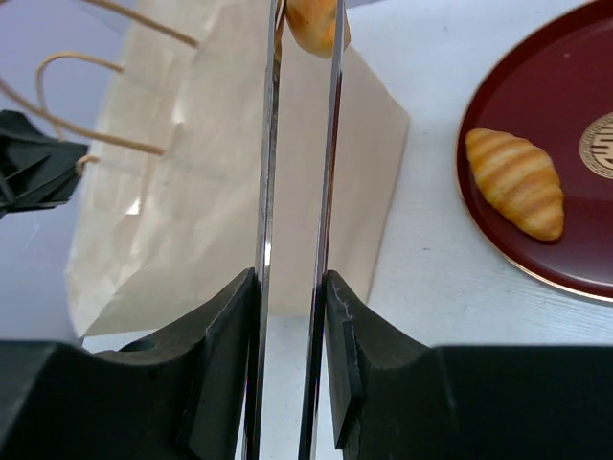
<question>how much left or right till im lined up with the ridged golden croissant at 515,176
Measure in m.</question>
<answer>right 0.204 m</answer>
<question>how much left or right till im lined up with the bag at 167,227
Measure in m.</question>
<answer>left 0.089 m</answer>
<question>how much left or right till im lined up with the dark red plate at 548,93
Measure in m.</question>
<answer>right 0.264 m</answer>
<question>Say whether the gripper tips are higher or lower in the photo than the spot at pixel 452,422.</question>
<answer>higher</answer>
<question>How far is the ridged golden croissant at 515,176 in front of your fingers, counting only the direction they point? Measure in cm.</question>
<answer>about 18.7 cm</answer>
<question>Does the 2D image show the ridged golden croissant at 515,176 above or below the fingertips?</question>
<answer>above</answer>
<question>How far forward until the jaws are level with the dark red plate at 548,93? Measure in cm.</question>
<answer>about 29.1 cm</answer>
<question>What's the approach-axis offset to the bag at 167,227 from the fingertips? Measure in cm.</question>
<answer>about 8.3 cm</answer>
